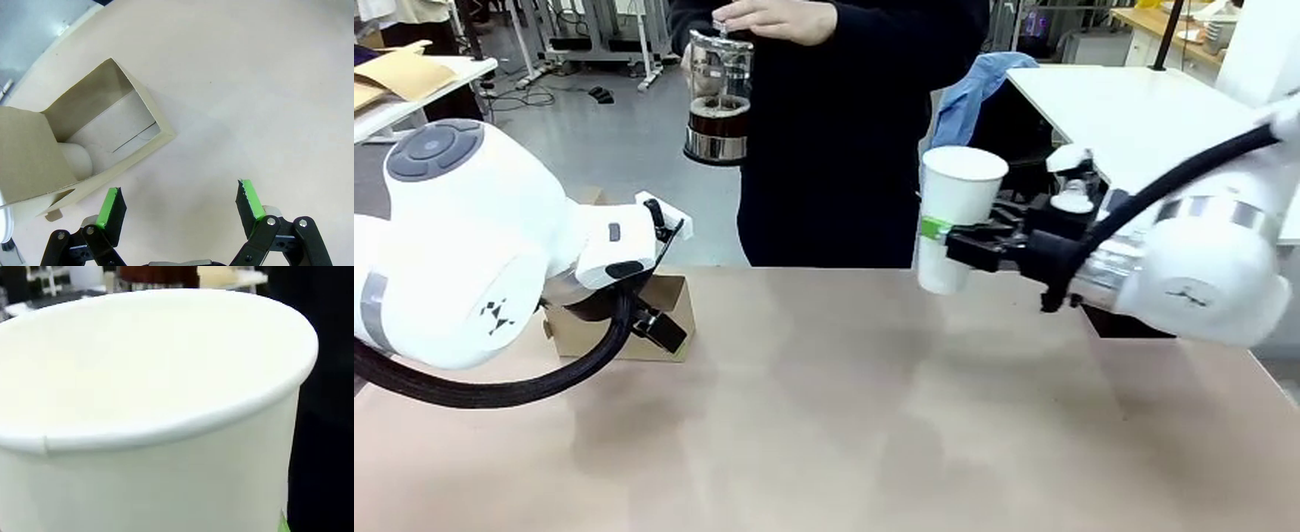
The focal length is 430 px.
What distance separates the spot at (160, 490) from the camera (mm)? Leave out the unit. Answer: 67
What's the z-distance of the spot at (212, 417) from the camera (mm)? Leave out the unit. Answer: 63
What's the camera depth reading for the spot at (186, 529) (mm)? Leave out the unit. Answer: 73
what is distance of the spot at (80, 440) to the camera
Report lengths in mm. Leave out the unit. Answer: 60
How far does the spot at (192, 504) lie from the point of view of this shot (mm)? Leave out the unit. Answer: 70
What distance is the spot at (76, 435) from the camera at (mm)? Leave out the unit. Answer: 60
